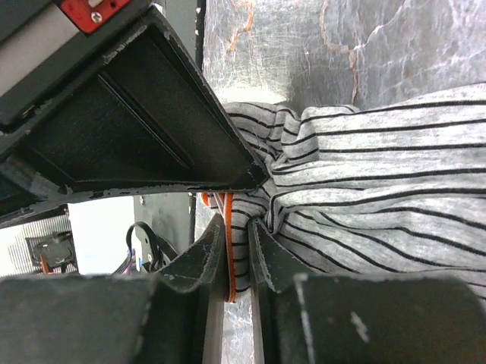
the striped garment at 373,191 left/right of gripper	right
